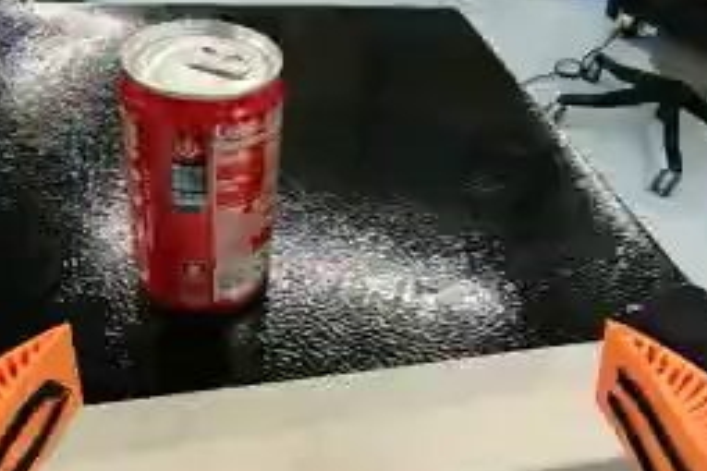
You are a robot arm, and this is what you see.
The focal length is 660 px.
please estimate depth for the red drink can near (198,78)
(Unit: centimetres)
~22.0cm
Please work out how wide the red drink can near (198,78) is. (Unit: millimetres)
~53mm
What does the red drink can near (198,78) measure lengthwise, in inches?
~4.5in
